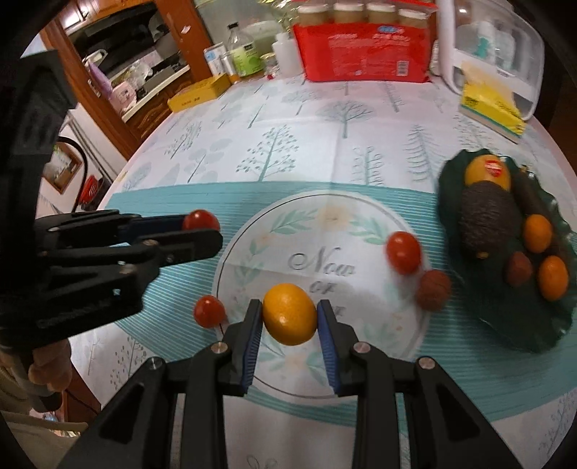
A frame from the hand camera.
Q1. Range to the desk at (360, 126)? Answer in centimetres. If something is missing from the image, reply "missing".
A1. 27.5

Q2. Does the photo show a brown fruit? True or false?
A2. True.

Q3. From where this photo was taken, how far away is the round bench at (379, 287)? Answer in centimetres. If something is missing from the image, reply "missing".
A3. missing

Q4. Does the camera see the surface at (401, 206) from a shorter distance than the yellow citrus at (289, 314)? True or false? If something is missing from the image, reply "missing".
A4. False.

